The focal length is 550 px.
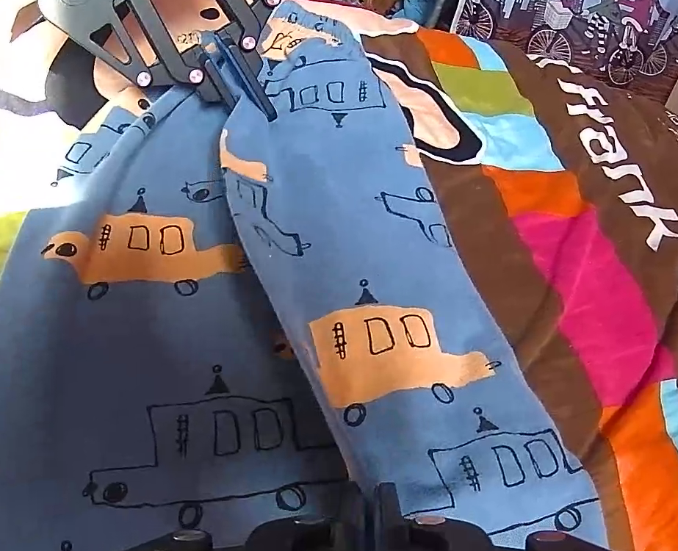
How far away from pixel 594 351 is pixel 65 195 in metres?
0.290

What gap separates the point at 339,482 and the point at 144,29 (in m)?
0.234

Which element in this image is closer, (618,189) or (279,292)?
(279,292)

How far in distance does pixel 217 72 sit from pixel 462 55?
273 mm

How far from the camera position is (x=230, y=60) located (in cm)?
28.5

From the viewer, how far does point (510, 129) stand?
425 millimetres

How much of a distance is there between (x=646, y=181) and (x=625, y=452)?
30.7cm

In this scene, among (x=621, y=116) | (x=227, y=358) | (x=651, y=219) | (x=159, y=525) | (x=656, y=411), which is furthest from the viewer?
(x=621, y=116)

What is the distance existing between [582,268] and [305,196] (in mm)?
189

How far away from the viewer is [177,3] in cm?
38.1

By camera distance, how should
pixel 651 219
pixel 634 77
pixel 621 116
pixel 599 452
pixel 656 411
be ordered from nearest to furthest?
pixel 599 452 → pixel 656 411 → pixel 651 219 → pixel 621 116 → pixel 634 77

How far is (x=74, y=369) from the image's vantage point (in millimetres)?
186

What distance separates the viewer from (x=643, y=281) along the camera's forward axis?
1.154ft

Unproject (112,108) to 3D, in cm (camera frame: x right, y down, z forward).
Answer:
(-12.4, -9.6, 27.7)

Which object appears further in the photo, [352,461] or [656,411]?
[656,411]

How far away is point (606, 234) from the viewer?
373 millimetres

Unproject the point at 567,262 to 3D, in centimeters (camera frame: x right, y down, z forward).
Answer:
(14.6, -1.2, 33.4)

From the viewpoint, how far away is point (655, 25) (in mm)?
891

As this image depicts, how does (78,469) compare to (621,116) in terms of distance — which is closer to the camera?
(78,469)

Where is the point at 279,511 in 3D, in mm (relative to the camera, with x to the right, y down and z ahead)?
(-22, 82, 179)

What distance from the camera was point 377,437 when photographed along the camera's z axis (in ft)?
0.609

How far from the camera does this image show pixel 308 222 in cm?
25.9

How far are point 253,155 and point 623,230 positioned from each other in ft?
0.935
